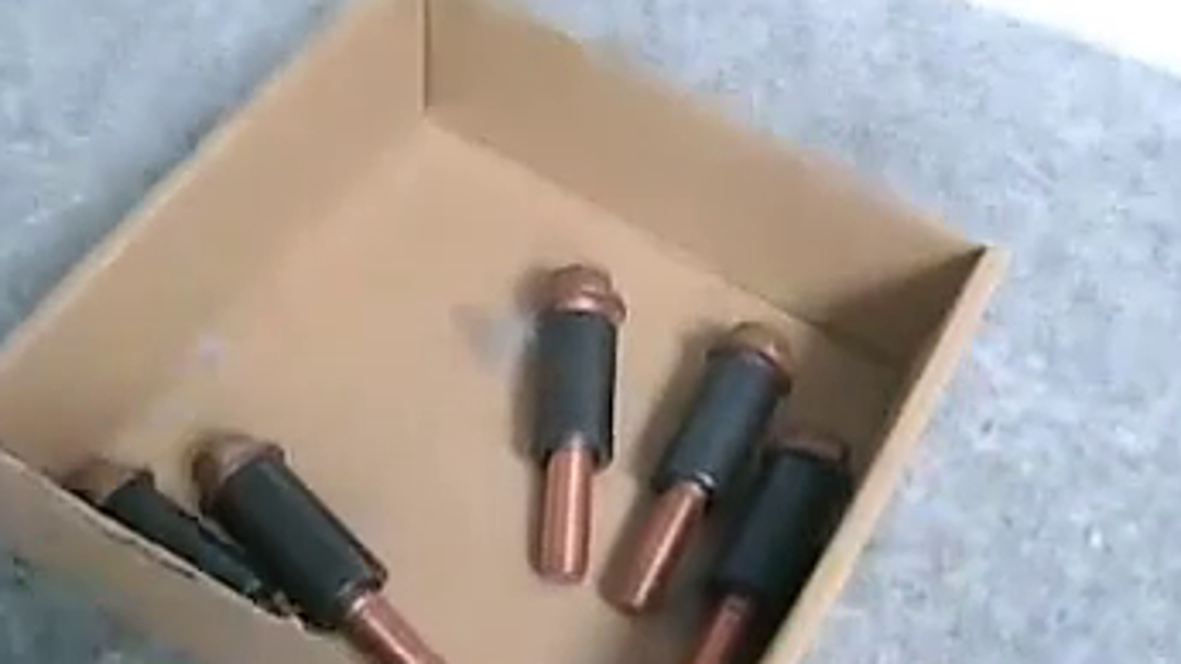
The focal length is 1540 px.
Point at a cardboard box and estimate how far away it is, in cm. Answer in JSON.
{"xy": [309, 289], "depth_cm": 37.0}
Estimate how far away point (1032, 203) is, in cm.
42.3
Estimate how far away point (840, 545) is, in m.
0.286
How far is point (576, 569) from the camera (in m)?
0.325
